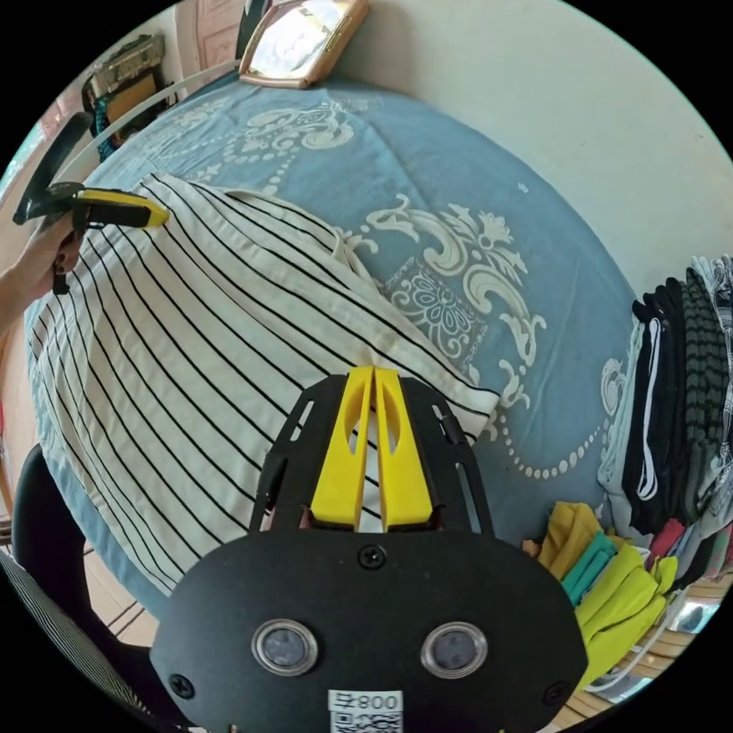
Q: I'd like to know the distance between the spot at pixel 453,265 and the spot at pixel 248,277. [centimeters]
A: 24.3
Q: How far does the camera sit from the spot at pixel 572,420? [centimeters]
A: 25.1
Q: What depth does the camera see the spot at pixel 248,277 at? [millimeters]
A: 226
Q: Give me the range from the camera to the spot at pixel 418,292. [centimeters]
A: 25.9
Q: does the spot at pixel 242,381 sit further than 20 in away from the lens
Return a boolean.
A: False
